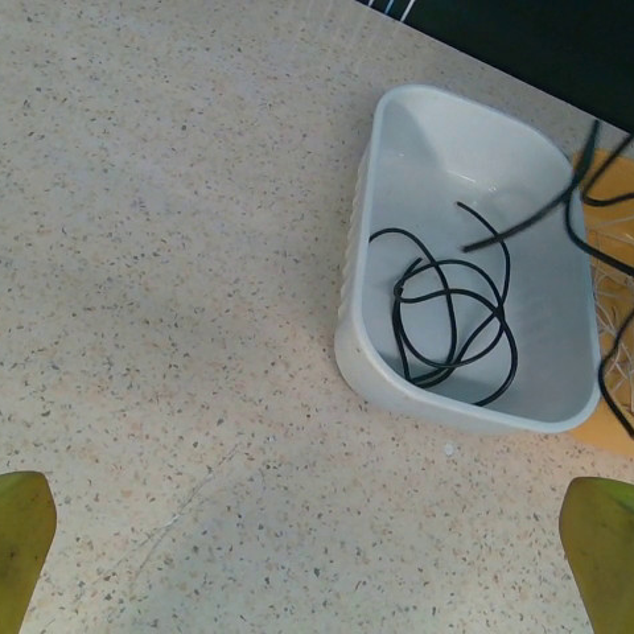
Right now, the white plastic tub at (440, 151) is 0.382 metres from the gripper tips.
